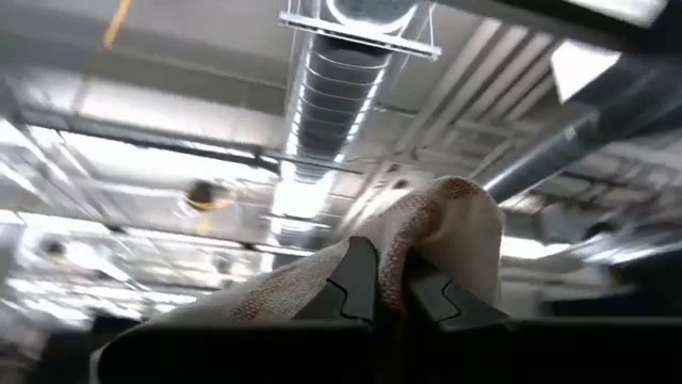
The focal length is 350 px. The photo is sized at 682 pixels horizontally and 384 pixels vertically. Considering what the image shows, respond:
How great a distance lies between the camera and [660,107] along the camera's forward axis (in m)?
1.792

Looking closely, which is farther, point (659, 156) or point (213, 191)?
point (213, 191)

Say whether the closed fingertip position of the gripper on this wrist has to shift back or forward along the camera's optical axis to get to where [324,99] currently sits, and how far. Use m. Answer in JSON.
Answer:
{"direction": "forward", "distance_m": 2.125}

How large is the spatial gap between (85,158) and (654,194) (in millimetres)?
4615

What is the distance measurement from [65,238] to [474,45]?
14.056ft

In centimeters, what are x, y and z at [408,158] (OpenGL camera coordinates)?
(51.8, 29.9, -279.1)

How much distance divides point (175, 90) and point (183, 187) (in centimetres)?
112.4

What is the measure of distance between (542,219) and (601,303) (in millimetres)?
1701

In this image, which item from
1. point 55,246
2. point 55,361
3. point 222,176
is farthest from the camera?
point 55,246

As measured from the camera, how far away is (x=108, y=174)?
9.714ft

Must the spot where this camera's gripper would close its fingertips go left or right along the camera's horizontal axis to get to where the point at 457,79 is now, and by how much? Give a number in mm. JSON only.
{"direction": "right", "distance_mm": 691}

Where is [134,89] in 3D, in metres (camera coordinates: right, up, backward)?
(-1.361, 0.689, -2.217)

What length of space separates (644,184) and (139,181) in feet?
13.669

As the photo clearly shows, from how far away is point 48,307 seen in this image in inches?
141.45

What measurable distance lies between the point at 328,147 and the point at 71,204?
8.505 ft

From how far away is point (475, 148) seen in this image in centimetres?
262.1

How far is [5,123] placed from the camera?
2.472 meters

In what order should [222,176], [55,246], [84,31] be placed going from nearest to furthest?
[84,31]
[222,176]
[55,246]

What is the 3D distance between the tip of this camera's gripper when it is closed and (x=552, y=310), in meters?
2.052

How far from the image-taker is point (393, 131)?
256.0cm

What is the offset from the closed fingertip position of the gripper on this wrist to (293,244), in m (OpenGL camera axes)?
(-0.578, -0.530, -3.738)

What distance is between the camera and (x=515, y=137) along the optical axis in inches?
96.97

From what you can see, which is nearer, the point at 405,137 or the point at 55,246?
the point at 405,137

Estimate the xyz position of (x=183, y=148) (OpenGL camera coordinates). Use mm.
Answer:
(-1245, 361, -2661)

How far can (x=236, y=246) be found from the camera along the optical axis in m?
3.724

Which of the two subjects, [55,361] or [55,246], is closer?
[55,361]

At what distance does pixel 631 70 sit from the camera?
1684 mm
